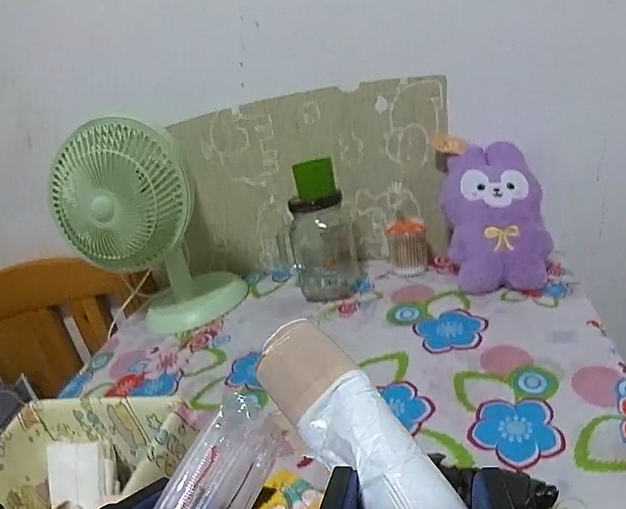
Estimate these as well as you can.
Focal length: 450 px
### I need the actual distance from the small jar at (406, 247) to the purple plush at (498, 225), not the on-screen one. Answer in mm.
137 mm.

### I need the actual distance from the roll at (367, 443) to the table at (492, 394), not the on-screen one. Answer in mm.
302 mm.

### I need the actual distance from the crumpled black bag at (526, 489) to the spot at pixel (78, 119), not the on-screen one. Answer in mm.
889 mm.

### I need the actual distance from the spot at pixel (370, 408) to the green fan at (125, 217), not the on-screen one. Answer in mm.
499 mm.

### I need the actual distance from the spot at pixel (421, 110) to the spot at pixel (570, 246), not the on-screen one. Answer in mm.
317 mm.

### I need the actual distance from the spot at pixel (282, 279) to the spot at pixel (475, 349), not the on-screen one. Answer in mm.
364 mm.

